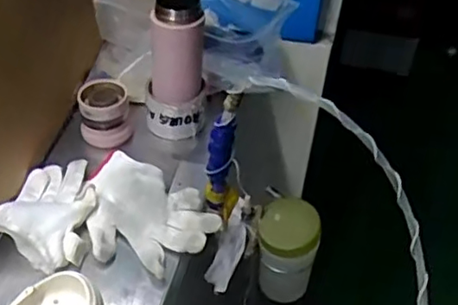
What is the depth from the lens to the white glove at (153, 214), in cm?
68.7
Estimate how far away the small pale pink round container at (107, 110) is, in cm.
80.5
